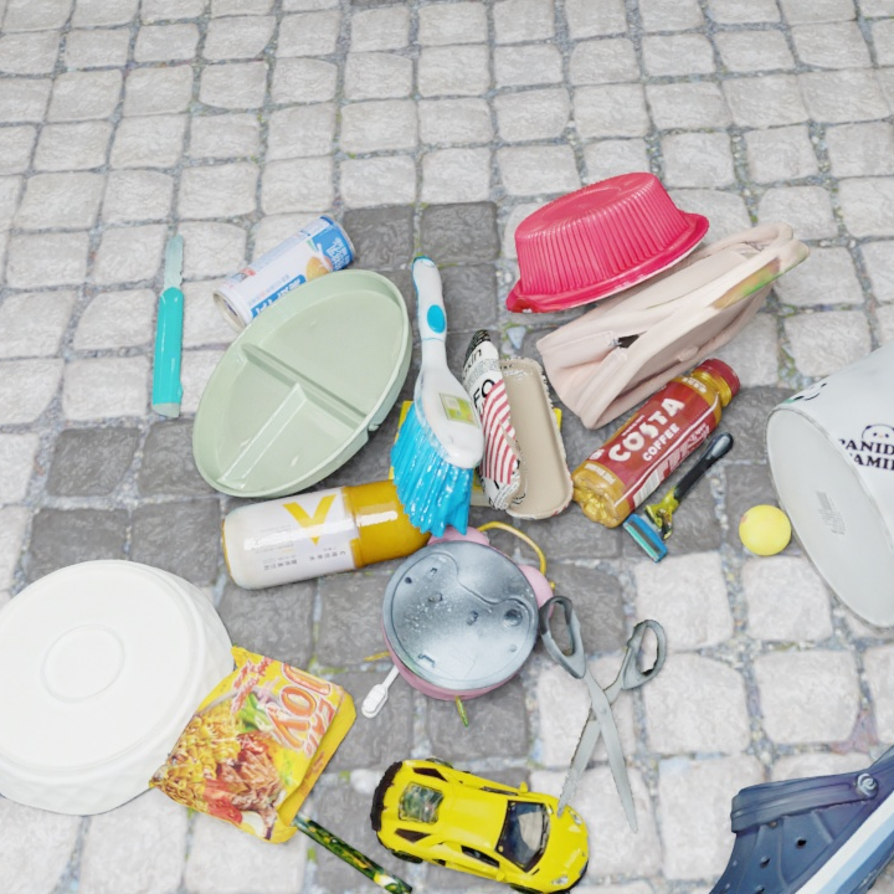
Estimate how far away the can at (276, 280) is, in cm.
108.1
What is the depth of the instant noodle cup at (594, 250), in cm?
101.0
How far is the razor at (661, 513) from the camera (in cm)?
94.7
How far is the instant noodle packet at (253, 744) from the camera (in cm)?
82.6
